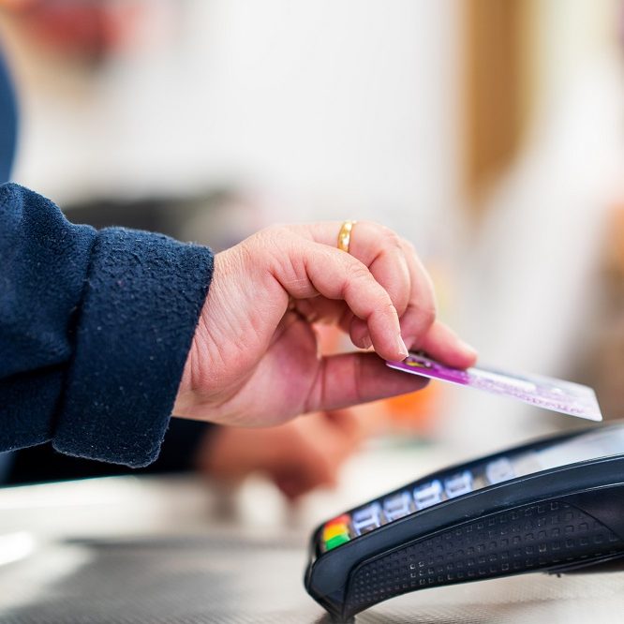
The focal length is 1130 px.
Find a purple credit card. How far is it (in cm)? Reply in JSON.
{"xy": [512, 385], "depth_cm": 43.3}
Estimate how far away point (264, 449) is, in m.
0.645
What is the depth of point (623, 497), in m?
0.381
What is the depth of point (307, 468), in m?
0.619
